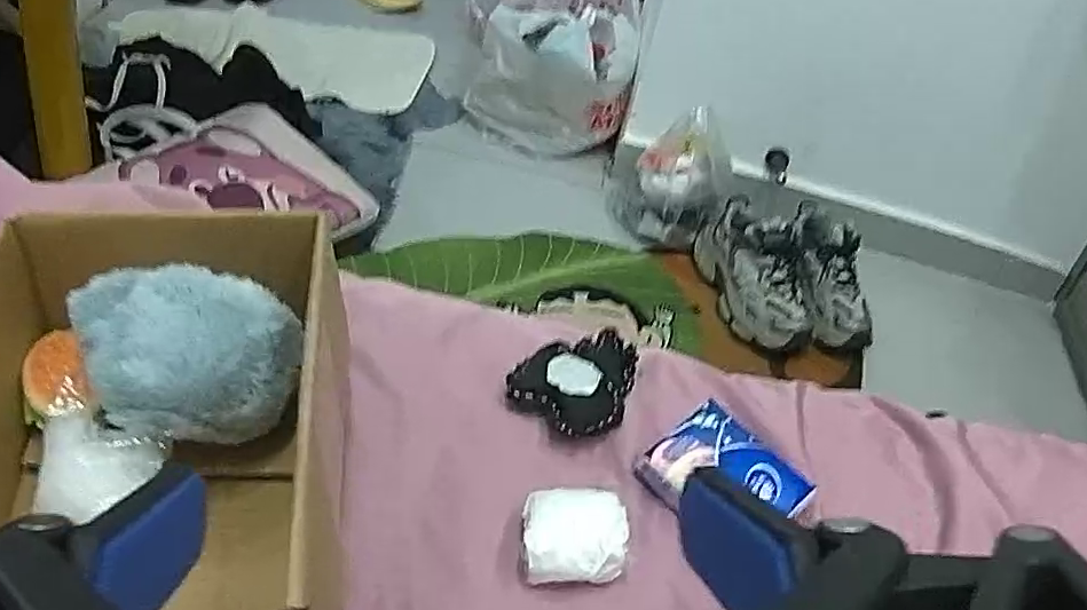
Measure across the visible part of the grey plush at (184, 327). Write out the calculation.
Physical size ≈ 7.2 cm
Opposite edges: (177, 440), (189, 265)
Size in pixels = √((189 - 177)² + (440 - 265)²) = 175 px
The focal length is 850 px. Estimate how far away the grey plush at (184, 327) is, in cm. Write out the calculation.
Distance from the camera = focal length × physical size / size in pixels = 850 × 7.2 / 175 = 35.0 cm
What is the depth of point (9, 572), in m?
0.08
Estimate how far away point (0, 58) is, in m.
1.19
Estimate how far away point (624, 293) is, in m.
1.20
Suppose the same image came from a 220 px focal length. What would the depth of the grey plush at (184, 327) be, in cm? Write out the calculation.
Distance from the camera = focal length × physical size / size in pixels = 220 × 7.2 / 175 = 9.1 cm
